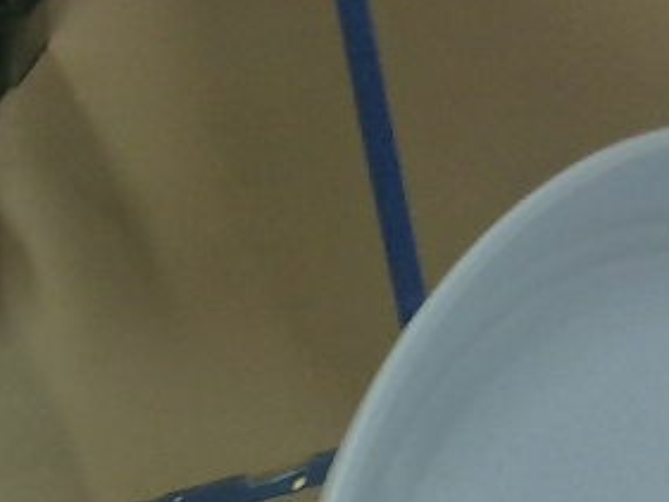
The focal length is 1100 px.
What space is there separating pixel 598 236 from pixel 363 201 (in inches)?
6.48

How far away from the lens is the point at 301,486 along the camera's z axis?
34.3cm

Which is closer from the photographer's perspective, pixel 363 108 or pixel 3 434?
pixel 3 434

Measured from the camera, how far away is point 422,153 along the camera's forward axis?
1.157ft

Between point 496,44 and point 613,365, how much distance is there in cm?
18.3

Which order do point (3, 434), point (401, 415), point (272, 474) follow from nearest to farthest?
point (401, 415)
point (3, 434)
point (272, 474)

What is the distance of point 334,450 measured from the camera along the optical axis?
1.132 feet

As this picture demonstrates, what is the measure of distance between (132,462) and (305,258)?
0.083 metres

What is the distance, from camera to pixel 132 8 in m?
0.330

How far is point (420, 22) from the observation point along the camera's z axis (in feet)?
1.156

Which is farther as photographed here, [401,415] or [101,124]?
[101,124]

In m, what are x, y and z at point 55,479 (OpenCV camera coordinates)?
(-0.084, 0.069, 0.323)

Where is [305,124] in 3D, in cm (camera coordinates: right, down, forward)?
(-0.9, -3.8, 34.3)

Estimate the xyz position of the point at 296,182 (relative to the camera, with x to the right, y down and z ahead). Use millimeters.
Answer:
(-12, -21, 343)

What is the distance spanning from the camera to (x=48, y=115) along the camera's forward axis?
324 millimetres

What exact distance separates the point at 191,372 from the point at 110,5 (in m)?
0.112

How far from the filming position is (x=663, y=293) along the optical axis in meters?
0.198

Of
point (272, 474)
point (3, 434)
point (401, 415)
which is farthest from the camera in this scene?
point (272, 474)

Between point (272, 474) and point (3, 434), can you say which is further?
point (272, 474)

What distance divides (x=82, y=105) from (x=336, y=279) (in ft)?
0.307

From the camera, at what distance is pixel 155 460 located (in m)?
0.331

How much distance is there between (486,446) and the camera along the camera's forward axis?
0.610ft

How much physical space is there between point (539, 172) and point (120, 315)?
0.139 metres
